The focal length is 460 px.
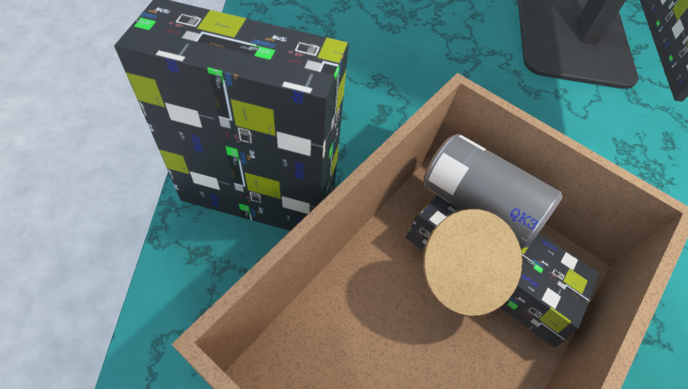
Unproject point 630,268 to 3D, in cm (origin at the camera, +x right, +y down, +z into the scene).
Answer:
(27.7, 7.2, 44.0)

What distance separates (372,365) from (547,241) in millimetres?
222

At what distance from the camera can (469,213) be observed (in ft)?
1.36

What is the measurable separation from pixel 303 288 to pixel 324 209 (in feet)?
0.38

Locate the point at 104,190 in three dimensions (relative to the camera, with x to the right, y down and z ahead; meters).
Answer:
(-0.700, -0.011, 1.331)

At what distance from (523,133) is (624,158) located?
22.7cm

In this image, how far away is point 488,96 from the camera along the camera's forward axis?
0.47 metres

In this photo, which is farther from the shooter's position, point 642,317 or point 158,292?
point 158,292

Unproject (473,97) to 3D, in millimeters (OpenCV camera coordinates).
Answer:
(137, -103, 484)

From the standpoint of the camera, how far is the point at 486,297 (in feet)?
1.36

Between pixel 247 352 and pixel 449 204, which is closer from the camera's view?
pixel 247 352

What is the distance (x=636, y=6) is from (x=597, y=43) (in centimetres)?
17.2

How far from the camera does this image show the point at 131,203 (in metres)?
1.31

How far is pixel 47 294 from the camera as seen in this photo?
1.16m

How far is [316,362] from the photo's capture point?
430 mm

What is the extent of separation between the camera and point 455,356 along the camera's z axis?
442 mm

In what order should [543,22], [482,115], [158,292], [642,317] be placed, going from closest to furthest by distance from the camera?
[642,317], [158,292], [482,115], [543,22]

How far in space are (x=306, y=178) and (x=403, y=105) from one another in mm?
264

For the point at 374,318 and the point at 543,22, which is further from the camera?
the point at 543,22

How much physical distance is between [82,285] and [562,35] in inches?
47.96

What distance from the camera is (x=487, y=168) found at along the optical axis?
1.442 ft

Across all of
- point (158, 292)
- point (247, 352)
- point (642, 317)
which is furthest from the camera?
point (158, 292)

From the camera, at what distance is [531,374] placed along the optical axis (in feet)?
1.44
